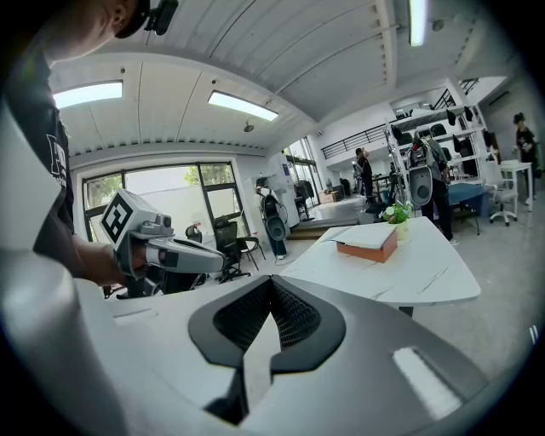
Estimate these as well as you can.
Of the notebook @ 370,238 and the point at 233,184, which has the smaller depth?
notebook @ 370,238
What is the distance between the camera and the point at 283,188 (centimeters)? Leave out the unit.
382
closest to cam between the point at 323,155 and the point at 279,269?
point at 279,269
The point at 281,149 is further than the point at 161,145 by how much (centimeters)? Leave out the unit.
179
